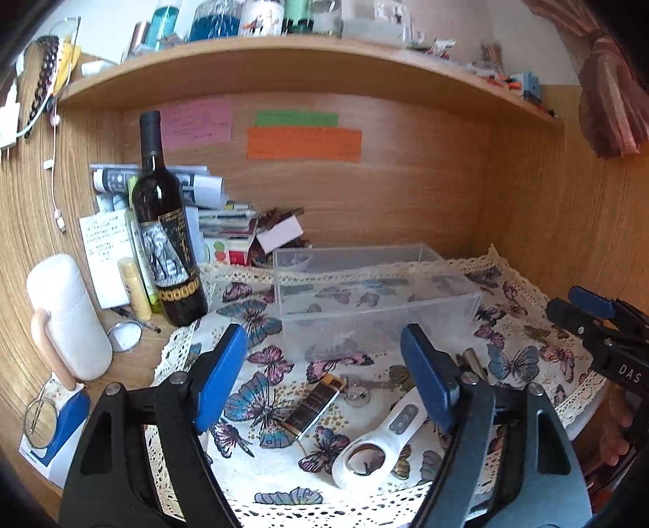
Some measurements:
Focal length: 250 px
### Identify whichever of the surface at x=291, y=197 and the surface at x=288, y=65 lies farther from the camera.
the surface at x=291, y=197

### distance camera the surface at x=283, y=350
278 mm

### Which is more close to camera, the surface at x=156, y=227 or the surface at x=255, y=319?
the surface at x=156, y=227

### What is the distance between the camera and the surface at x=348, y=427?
195 mm

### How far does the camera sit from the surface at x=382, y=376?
252 mm

